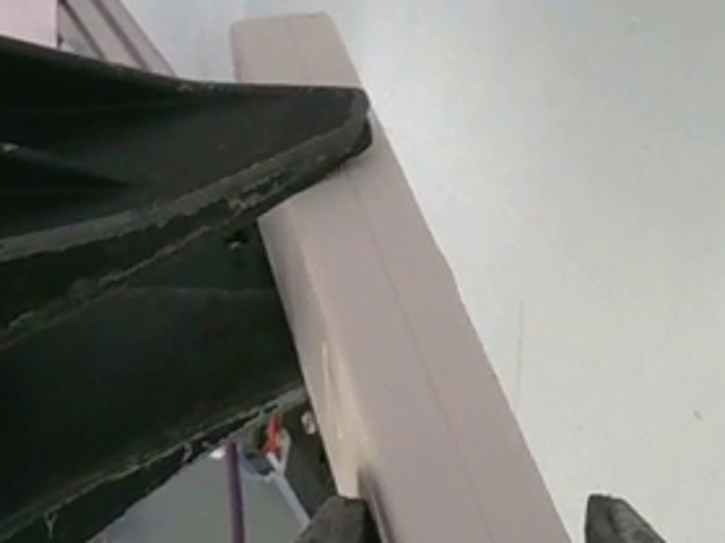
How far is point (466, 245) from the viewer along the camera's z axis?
1.241ft

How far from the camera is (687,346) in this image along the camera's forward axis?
0.290 m

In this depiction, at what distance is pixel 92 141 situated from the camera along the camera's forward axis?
0.185 metres

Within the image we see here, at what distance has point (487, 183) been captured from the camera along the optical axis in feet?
1.190

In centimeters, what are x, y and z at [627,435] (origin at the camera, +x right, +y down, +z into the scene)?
(7.8, 4.8, 31.7)

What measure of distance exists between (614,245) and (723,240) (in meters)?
0.042

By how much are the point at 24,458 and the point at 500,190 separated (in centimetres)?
20.5

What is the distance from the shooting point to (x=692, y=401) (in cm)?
29.0

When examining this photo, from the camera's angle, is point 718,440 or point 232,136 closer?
point 232,136

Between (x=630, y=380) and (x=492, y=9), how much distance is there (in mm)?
121

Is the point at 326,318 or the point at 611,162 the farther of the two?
the point at 611,162

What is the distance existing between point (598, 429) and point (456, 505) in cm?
21.2

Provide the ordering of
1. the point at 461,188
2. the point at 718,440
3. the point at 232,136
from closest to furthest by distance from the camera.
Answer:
the point at 232,136
the point at 718,440
the point at 461,188

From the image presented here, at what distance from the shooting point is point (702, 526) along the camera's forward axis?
0.294 meters

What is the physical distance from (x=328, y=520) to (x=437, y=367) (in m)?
0.025

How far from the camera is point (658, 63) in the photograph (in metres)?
0.286

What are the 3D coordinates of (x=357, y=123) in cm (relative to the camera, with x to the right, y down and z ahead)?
(0.0, -2.2, 17.6)

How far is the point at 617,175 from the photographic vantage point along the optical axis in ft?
1.003

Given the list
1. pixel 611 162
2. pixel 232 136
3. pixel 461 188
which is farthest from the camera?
pixel 461 188

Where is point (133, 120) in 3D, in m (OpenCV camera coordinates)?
(-0.036, -0.023, 0.186)

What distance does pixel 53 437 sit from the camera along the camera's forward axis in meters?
0.188

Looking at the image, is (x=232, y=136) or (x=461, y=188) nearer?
(x=232, y=136)

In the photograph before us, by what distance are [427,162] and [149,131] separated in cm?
21.7
